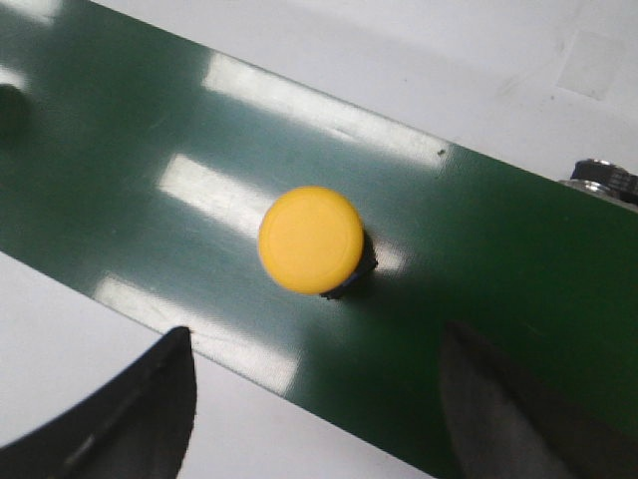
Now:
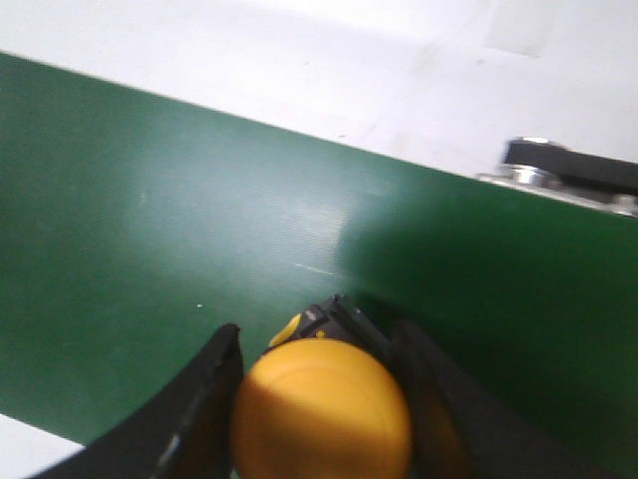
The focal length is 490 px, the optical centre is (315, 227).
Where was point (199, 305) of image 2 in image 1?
hidden
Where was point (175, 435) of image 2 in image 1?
on the gripper
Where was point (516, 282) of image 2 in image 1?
[585, 269]
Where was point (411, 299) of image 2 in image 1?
[496, 274]
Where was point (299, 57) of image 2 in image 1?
[398, 77]
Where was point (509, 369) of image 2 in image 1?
[573, 339]
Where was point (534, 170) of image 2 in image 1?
[600, 186]
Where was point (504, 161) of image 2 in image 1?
[575, 177]
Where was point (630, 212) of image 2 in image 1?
out of view
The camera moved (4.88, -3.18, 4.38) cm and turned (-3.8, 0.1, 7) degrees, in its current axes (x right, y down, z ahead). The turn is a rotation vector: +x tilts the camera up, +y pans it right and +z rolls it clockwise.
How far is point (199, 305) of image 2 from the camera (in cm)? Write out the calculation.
In image 1: hidden, so can't triangulate
Depth by eye ≈ 19.9 cm
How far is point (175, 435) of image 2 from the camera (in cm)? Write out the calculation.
In image 1: it moves with the camera, so can't triangulate
Depth by eye ≈ 7.1 cm
